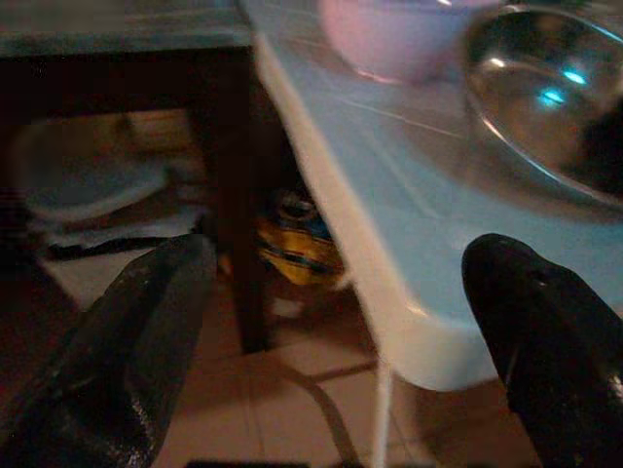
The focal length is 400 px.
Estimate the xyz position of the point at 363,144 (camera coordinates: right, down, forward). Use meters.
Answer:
(0.030, -0.055, 0.247)

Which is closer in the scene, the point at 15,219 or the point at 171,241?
the point at 171,241

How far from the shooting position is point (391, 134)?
0.848 feet

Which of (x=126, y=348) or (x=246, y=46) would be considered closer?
(x=126, y=348)

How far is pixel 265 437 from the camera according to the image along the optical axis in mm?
763

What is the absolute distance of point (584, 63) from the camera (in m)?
0.252

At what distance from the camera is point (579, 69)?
255mm

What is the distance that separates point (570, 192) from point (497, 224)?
0.132ft

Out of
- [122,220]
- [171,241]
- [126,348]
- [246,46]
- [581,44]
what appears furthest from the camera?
[122,220]

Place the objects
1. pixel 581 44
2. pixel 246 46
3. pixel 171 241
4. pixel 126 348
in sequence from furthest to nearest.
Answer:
pixel 246 46 > pixel 581 44 > pixel 171 241 > pixel 126 348

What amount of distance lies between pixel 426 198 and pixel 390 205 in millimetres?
21

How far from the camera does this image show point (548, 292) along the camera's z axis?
71 millimetres

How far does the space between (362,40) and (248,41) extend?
0.623 feet

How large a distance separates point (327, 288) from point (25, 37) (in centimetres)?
66.2

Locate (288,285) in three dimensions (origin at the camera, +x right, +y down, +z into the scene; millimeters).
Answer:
(-66, 130, 1003)

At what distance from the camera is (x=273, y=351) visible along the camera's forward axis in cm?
87.5

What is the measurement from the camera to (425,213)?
0.200 m

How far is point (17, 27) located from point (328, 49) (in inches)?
12.18

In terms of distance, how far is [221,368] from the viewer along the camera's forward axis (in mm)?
847

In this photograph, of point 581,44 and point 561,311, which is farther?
point 581,44

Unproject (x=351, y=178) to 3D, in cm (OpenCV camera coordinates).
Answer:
(2.1, -3.1, 22.2)

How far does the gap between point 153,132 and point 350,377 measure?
2.308 ft

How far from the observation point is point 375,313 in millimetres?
194
